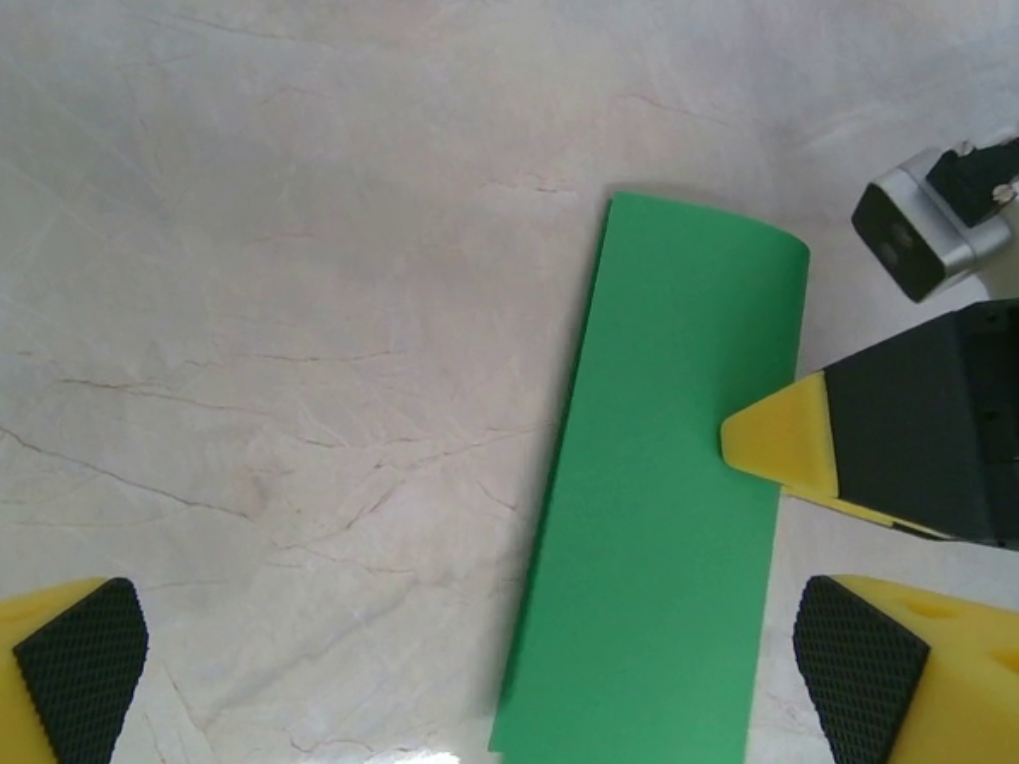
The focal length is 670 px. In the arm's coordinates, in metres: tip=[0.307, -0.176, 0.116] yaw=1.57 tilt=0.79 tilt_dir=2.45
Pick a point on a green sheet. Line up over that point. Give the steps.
Green sheet: at (633, 655)
Where the gripper would land: (261, 533)
Gap right in the picture ≈ 0.116 m
Gap up in the picture ≈ -0.046 m
Picture right, in the arm's axes = (cos(yaw), sin(yaw)) = (cos(1.57), sin(1.57)) = (0.001, 1.000)
Picture up, in the arm's axes = (-sin(yaw), cos(yaw)) = (-1.000, 0.001)
Move = gap right × picture right + gap up × picture up = 0.116 × (0.001, 1.000) + (-0.046) × (-1.000, 0.001) = (0.046, 0.116) m
New position = tip + move = (0.307, -0.176) + (0.046, 0.116) = (0.353, -0.060) m
Length of the move = √(0.046² + 0.116²) = 0.125 m
Already lined up (within 0.02 m)? 0.125 ≥ 0.02, so no
